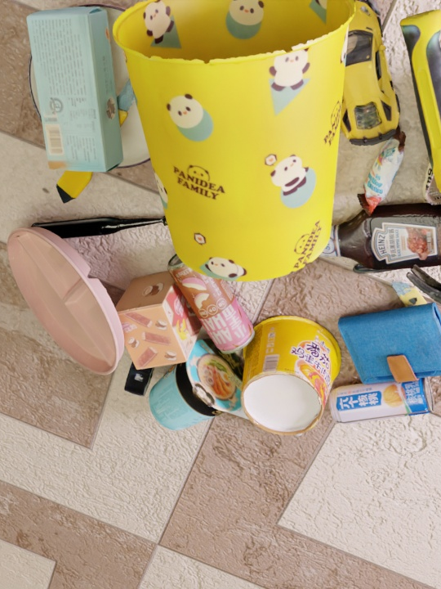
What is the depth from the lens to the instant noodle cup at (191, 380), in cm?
106.8
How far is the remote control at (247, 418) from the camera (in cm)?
110.3
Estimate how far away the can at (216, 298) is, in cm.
99.9
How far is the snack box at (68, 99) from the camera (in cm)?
83.5
